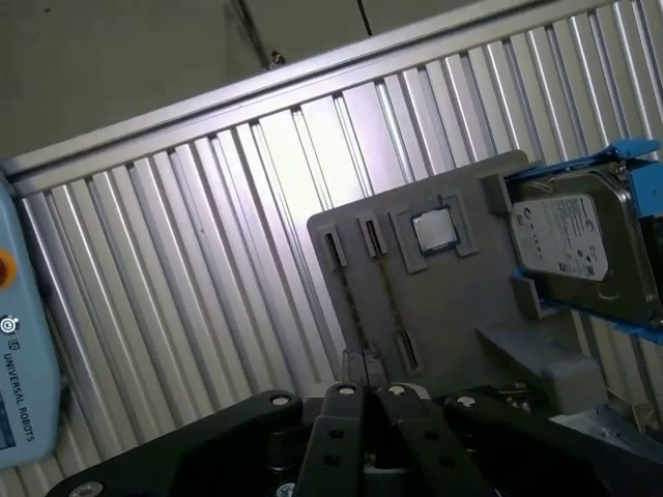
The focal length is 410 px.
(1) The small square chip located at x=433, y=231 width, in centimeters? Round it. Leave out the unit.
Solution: 3
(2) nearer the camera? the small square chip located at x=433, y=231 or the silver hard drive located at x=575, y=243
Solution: silver hard drive
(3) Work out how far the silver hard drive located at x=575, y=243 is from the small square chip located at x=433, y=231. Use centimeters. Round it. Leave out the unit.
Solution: 11
